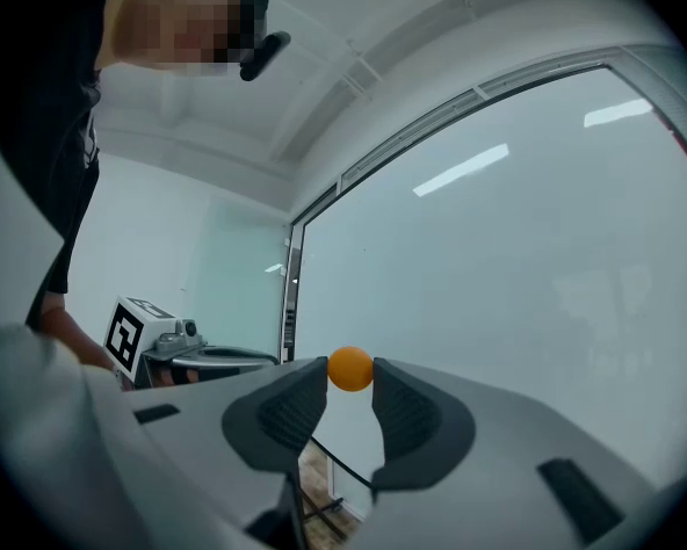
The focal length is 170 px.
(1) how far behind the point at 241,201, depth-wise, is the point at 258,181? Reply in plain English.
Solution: The point at 258,181 sits deeper in the scene than the point at 241,201, by 298 millimetres.
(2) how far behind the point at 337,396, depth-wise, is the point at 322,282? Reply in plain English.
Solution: The point at 322,282 sits deeper in the scene than the point at 337,396, by 183 millimetres.
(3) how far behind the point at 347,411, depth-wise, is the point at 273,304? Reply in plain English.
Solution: The point at 273,304 sits deeper in the scene than the point at 347,411, by 1324 millimetres.
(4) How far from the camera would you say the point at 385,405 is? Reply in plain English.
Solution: The point at 385,405 has a depth from the camera of 80 millimetres.
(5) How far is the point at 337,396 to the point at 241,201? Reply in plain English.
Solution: The distance of the point at 337,396 from the point at 241,201 is about 2008 millimetres.
